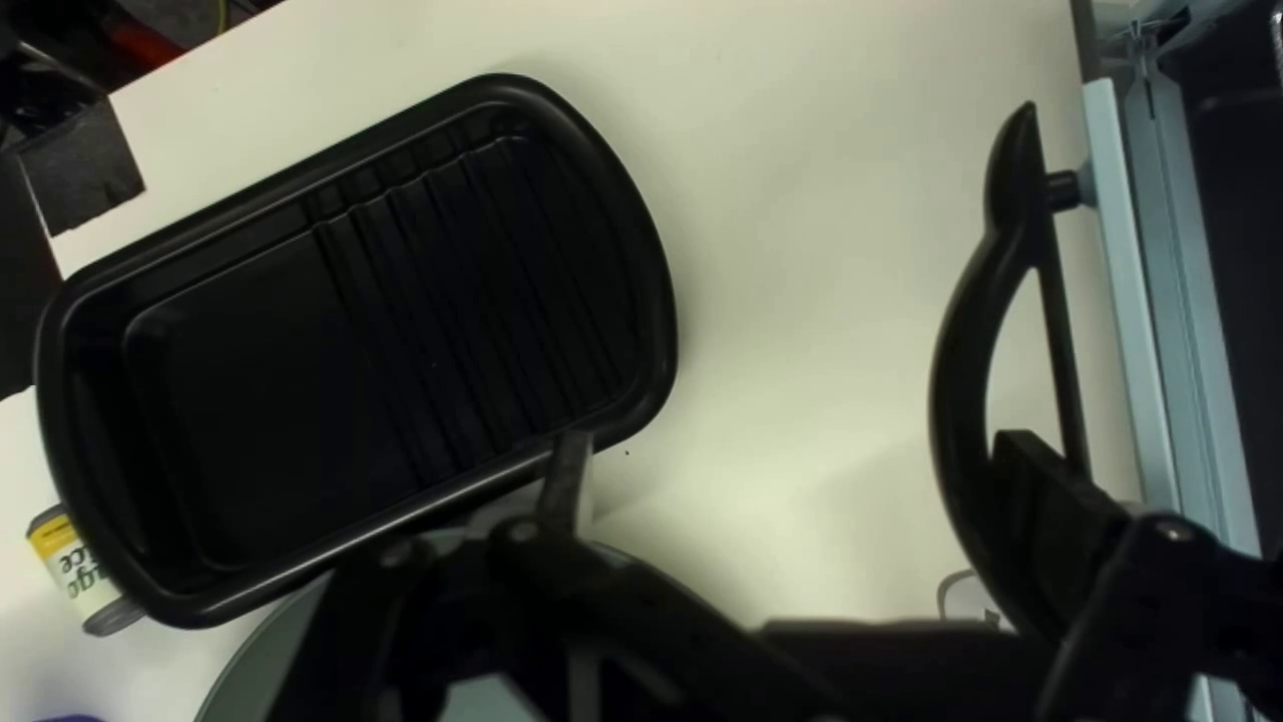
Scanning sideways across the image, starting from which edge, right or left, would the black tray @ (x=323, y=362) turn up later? Right
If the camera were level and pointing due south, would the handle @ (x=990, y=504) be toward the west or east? West
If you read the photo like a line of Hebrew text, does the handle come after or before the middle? Before
